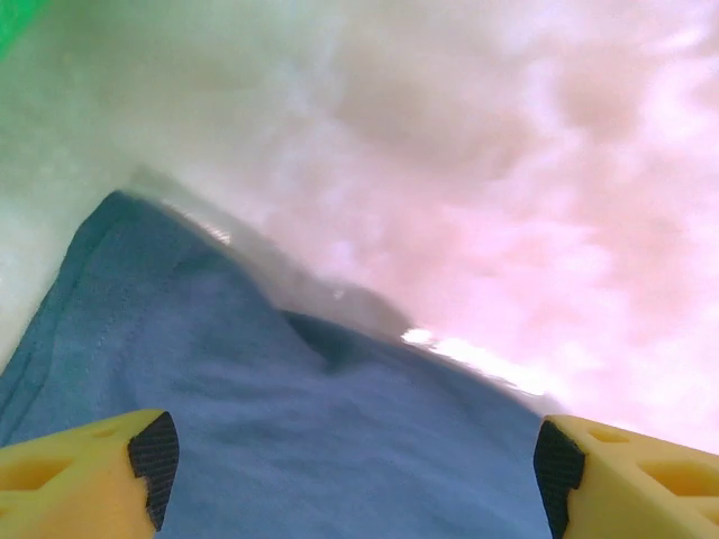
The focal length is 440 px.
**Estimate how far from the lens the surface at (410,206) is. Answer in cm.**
around 14.5 centimetres

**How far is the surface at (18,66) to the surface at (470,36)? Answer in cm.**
around 13.2 centimetres

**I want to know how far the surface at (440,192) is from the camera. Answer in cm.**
around 14.6 centimetres

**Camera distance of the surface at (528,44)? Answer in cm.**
around 14.4 centimetres

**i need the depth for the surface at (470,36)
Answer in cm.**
around 14.0 centimetres

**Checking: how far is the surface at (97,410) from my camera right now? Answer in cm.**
around 13.2 centimetres

